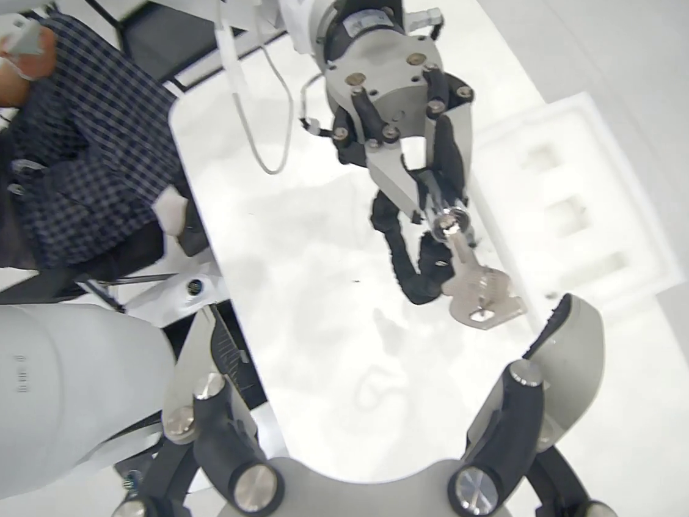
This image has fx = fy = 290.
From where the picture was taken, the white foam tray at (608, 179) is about 0.397 m away.
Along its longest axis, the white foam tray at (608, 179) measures 0.317 m.
